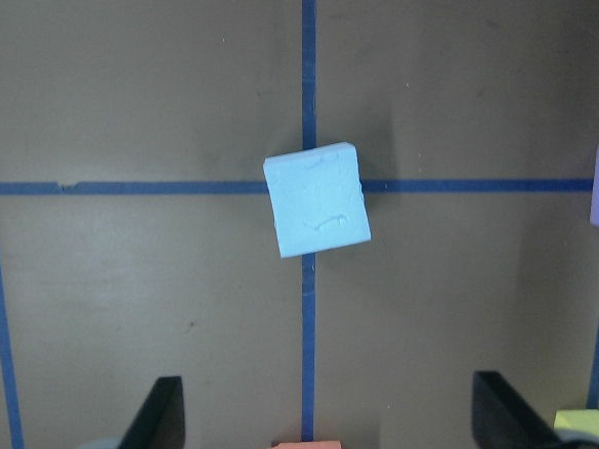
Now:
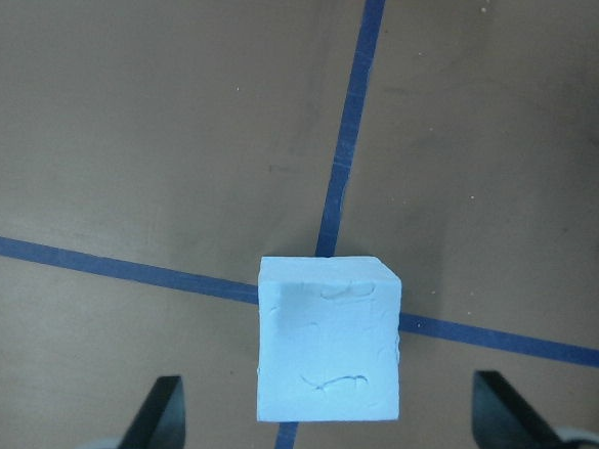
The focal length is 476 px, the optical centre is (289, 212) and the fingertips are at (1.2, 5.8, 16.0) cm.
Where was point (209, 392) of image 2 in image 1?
[249, 261]
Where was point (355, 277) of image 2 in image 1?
[326, 152]
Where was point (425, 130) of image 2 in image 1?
[364, 42]
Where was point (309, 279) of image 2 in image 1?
[296, 159]
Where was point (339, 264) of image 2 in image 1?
[318, 150]
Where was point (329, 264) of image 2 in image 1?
[311, 152]
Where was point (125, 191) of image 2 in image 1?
[161, 132]
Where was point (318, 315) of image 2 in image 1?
[305, 181]
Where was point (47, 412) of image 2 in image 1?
[143, 297]
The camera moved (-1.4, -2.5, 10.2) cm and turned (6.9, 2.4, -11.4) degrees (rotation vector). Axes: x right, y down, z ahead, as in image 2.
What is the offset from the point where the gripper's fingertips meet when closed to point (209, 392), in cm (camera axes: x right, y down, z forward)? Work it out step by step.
Same point in image 1: (249, 261)
Lens distortion: small
With the camera's turn undone = (249, 261) rotated by (-6.9, -2.4, 11.4) degrees = (213, 309)
Disparity in y = 309 - 392 = -83 px
Pixels from centre = 309 - 212 = 97 px
Depth = (focal length × move down - pixels from centre × move ahead) / disparity = (476 × (-2.5) - 97 × 10.2) / (-83) = (-1190 - 989.4) / (-83) = -2179.4 / (-83) = 26.3 cm
Right of the camera = (x - centre x) × depth / focal length = (209 - 289) × 26.3 / 476 = -4.4 cm
Down from the camera = (y - centre y) × depth / focal length = (392 - 212) × 26.3 / 476 = 9.9 cm
Offset = (right, down, depth) - fingertips = (-4.4, 9.9, 26.3) - (1.2, 5.8, 16.0) = (-5.6, 4.1, 10.3) cm
Would the fingertips close on that exact spot? no
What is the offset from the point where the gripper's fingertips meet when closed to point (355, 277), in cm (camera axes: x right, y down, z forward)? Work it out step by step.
Same point in image 1: (326, 152)
Lens distortion: small
With the camera's turn undone = (326, 152) rotated by (-6.9, -2.4, 11.4) degrees = (311, 216)
Disparity in y = 216 - 277 = -61 px
Pixels from centre = 216 - 212 = 4 px
Depth = (focal length × move down - pixels from centre × move ahead) / disparity = (476 × (-2.5) - 4 × 10.2) / (-61) = (-1190 - 40.8) / (-61) = -1230.8 / (-61) = 20.2 cm
Right of the camera = (x - centre x) × depth / focal length = (355 - 289) × 20.2 / 476 = 2.8 cm
Down from the camera = (y - centre y) × depth / focal length = (277 - 212) × 20.2 / 476 = 2.8 cm
Offset = (right, down, depth) - fingertips = (2.8, 2.8, 20.2) - (1.2, 5.8, 16.0) = (1.6, -3.0, 4.2) cm
Would the fingertips close on that exact spot? no
